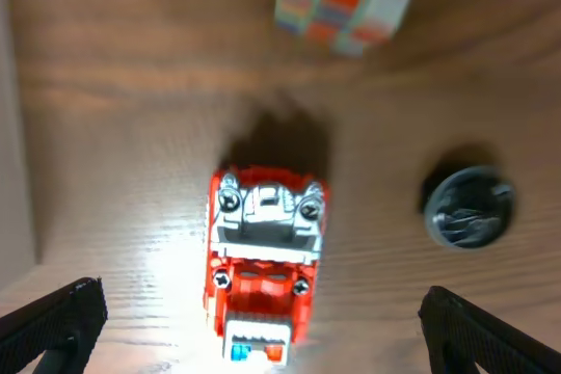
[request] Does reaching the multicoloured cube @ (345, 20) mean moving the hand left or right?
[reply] right
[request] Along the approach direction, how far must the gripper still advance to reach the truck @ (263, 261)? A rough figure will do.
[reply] About 6 cm, forward only.
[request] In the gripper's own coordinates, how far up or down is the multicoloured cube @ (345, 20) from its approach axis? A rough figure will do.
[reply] It's 8 cm up.
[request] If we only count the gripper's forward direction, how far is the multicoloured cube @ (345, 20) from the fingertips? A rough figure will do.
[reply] Around 10 cm forward.
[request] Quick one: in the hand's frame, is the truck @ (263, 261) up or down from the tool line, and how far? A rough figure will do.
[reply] It's 3 cm down.
